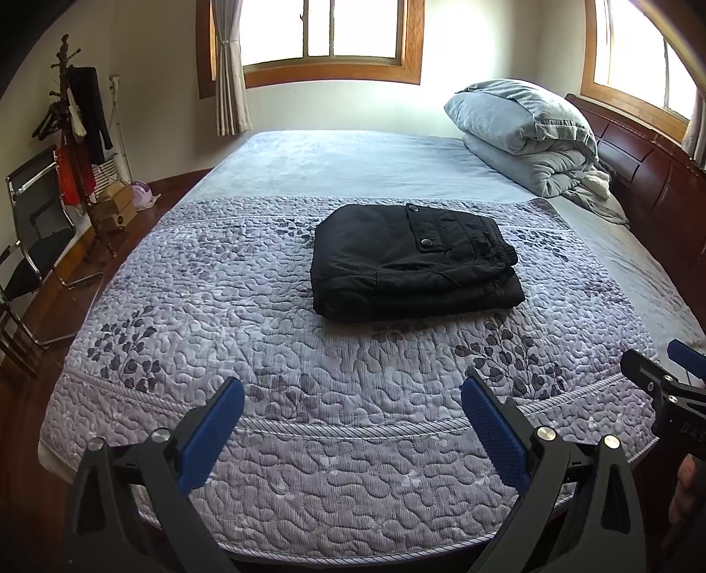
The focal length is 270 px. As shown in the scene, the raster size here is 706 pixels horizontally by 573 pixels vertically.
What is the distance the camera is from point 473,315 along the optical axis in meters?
0.416

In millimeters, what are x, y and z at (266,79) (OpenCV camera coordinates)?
(-654, -1677, 1466)

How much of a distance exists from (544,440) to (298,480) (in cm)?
26.5

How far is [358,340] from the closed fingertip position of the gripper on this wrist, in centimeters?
25.0

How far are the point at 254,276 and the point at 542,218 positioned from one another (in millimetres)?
866

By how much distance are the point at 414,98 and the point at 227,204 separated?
1.780 metres

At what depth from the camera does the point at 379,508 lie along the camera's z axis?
0.222 meters

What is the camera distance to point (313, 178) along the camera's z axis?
859 millimetres

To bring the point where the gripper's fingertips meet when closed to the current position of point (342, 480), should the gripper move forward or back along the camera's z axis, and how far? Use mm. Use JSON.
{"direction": "forward", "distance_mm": 115}

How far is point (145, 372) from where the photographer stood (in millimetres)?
305

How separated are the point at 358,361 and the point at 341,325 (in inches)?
2.60

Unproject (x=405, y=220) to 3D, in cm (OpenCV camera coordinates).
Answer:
(9.4, -14.2, 46.2)

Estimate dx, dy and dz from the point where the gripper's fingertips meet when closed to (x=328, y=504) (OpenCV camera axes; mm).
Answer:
(-25, 180, 93)

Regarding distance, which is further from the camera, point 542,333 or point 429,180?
point 429,180

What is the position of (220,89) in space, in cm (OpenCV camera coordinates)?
(-96.6, -153.5, 134.3)

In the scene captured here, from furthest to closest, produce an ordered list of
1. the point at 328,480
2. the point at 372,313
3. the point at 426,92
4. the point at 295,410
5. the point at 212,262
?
the point at 426,92
the point at 212,262
the point at 372,313
the point at 295,410
the point at 328,480

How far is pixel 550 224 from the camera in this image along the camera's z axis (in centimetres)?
67.9

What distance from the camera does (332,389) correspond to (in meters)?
0.321

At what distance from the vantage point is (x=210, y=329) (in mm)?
378

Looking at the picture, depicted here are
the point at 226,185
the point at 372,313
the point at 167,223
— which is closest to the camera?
the point at 372,313

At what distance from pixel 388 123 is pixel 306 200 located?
155.6 cm

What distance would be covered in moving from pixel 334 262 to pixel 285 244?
0.714ft

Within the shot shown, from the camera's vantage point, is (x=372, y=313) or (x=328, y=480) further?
(x=372, y=313)

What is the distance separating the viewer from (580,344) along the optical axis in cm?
36.4

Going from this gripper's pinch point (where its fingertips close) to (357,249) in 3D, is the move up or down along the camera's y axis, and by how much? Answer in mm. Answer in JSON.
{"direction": "up", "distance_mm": 112}

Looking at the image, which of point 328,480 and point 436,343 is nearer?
point 328,480

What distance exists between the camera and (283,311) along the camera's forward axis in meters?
0.413
